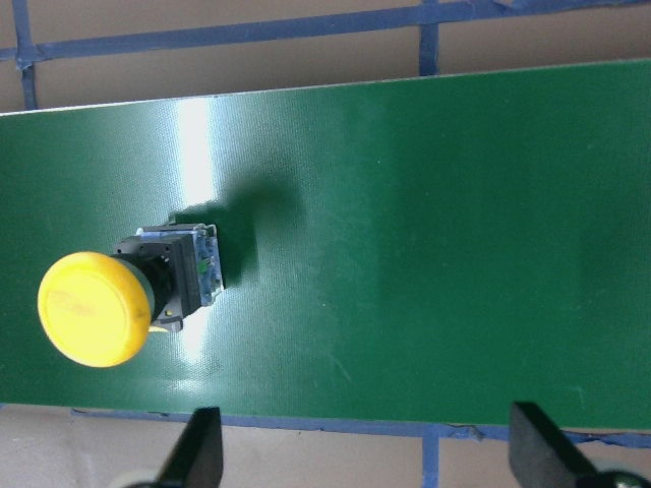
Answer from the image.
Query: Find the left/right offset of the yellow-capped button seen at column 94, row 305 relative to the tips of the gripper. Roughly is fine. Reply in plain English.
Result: To line the gripper up with the yellow-capped button seen at column 94, row 305, it needs to move 0.09m left.
